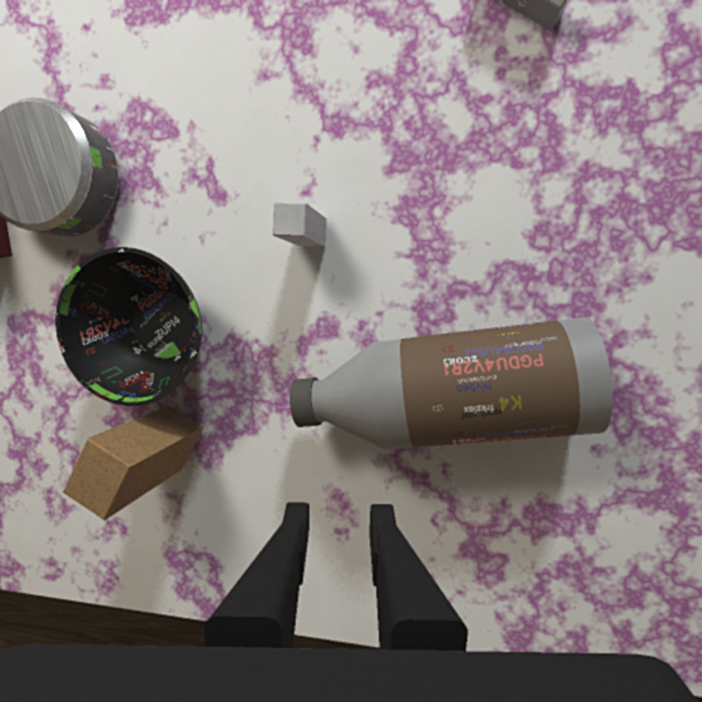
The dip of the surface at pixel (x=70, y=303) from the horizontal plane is 71 deg.
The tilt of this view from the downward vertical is 12 deg.
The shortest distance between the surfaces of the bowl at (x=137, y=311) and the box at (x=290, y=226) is 0.062 m.
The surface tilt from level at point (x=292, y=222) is 0 deg.
